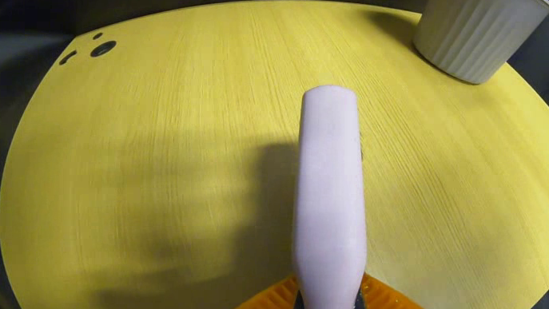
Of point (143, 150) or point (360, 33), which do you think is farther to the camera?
point (360, 33)

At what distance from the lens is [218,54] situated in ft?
0.980

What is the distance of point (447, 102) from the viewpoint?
0.919 ft

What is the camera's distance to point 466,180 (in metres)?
0.215

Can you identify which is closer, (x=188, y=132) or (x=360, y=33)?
(x=188, y=132)

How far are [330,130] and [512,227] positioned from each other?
0.265 meters

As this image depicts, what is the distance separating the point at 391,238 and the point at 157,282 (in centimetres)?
19.5

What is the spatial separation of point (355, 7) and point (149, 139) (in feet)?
1.497

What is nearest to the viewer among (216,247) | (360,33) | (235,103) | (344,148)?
(344,148)

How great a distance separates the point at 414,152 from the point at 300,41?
0.229m

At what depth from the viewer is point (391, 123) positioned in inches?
9.89

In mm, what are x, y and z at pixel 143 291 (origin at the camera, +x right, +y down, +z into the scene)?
(-111, 116, 154)

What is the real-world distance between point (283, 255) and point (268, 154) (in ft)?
0.321

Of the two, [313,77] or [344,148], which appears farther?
[313,77]

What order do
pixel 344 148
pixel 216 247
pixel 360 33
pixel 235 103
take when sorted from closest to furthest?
pixel 344 148
pixel 216 247
pixel 235 103
pixel 360 33

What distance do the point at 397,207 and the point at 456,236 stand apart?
0.234ft

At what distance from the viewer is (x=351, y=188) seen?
10.5 cm

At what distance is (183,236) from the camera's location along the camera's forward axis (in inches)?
7.16

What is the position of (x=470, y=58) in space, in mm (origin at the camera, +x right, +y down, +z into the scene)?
(281, -171, 273)

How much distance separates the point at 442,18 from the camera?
0.874 feet

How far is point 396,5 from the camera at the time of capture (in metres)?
0.431

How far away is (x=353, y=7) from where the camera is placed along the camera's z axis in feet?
1.362

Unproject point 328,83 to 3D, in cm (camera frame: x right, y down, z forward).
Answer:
(5.9, -9.3, 27.9)
